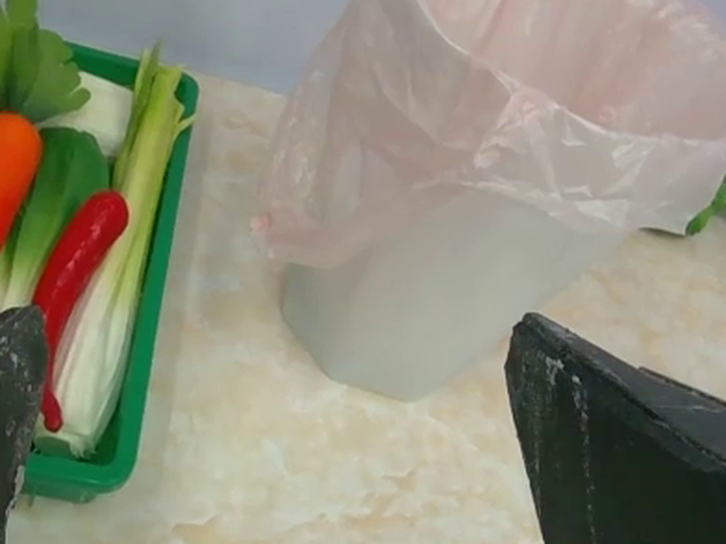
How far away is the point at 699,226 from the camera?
2.826ft

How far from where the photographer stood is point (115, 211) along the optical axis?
0.493 m

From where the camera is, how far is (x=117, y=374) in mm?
474

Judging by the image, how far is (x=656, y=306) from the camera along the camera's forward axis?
31.36 inches

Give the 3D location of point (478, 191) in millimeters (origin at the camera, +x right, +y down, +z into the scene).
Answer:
(55, -39, 396)

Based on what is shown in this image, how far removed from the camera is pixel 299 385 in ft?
1.896

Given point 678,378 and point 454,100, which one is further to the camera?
point 678,378

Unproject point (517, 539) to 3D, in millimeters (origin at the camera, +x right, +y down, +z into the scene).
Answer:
(103, 182, 570)

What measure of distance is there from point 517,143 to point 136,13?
0.488m

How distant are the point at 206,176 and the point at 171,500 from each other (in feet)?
0.958

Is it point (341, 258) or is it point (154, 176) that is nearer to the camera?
point (341, 258)

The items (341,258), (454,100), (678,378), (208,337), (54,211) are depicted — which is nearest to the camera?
(454,100)

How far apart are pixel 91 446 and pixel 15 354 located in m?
0.348

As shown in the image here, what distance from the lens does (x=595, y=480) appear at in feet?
0.373

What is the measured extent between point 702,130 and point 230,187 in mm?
368

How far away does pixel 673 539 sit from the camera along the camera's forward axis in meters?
0.094

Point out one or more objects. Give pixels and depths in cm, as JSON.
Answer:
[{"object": "pink liner", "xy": [508, 137], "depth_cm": 37.3}]

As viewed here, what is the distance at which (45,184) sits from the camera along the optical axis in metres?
0.501
